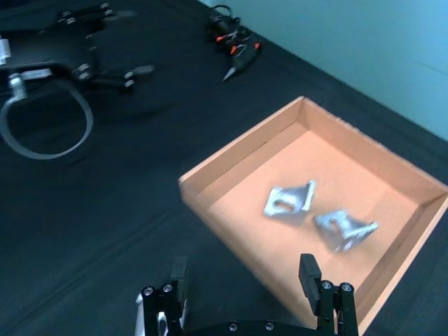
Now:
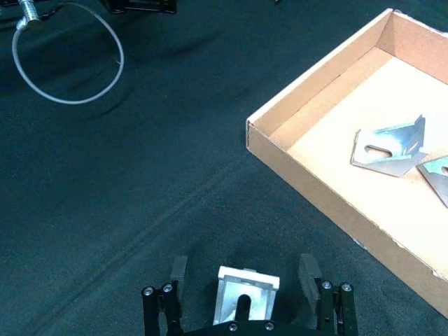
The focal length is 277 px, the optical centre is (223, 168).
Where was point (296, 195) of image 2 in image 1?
[217, 238]
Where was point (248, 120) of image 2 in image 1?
[179, 180]
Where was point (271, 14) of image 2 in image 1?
[219, 89]
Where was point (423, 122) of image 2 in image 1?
[310, 186]
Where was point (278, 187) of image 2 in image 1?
[204, 231]
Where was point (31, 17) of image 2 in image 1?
[20, 97]
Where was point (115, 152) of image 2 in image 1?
[77, 197]
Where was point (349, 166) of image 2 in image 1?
[261, 217]
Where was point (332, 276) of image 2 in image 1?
[236, 304]
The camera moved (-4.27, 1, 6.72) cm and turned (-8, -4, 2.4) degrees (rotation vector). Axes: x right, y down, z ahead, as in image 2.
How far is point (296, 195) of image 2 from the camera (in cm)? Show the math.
In image 1: (217, 238)
Lens distortion: small
Corrected for the turn = (217, 238) rotated by (8, 4, -2.4) degrees = (238, 198)
Parallax in x = 238 − 296 = -58 px
Pixels from centre = 238 − 223 = 15 px
Depth = (focal length × move right − pixels from centre × move ahead) ÷ parallax = (277 × (-4.27) − 15 × 6.72) ÷ (-58) = (-1182.79 − 100.8) ÷ (-58) = -1283.59 ÷ (-58) = 22.1 cm
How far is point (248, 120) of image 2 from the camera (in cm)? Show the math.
In image 1: (179, 180)
Lens distortion: small
Corrected for the turn = (179, 180) rotated by (8, 4, -2.4) degrees = (198, 143)
Parallax in x = 198 − 248 = -50 px
Pixels from centre = 198 − 223 = -25 px
Depth = (focal length × move right − pixels from centre × move ahead) ÷ parallax = (277 × (-4.27) − (-25) × 6.72) ÷ (-50) = (-1182.79 − (-168)) ÷ (-50) = -1014.79 ÷ (-50) = 20.3 cm
